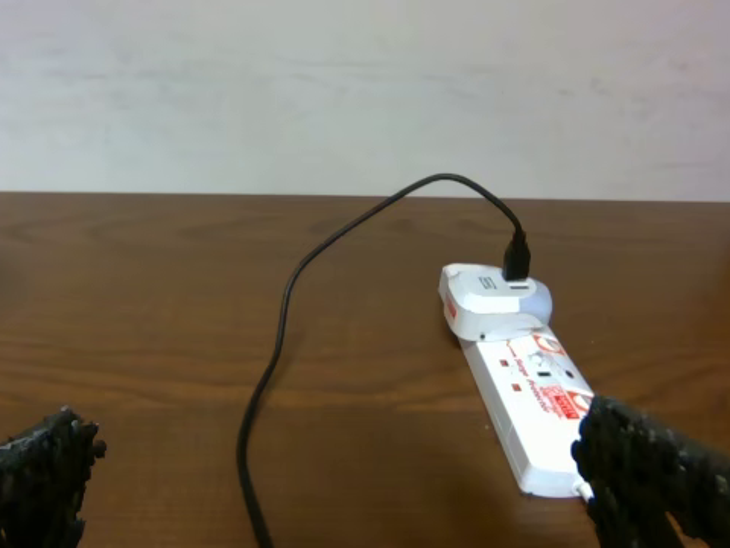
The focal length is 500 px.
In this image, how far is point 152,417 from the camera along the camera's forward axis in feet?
0.978

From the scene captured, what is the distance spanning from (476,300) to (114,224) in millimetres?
395

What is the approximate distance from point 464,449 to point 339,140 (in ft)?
1.304

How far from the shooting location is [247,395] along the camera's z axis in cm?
32.1

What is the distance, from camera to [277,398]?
1.052ft

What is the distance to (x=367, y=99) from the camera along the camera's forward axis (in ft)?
1.844

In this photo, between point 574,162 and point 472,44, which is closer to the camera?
point 472,44

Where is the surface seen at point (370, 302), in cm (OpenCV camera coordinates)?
(0.3, 2.4, 42.0)

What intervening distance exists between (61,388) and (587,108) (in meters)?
0.601

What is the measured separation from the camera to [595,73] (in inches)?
22.52

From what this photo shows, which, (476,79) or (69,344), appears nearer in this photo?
(69,344)

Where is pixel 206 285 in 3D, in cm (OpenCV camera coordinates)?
(-14.1, 1.0, 42.7)

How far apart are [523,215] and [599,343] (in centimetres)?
22.8

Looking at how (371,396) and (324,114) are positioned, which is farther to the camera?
(324,114)

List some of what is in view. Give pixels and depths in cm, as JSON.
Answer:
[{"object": "charger", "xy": [286, 305], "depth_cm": 39.5}, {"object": "white adapter", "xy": [484, 297], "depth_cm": 33.8}, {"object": "socket", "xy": [530, 387], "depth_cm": 31.0}]

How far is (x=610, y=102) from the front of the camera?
1.937 ft

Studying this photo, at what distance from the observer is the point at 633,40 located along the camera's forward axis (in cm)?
55.6

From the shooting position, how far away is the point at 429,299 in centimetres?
43.0
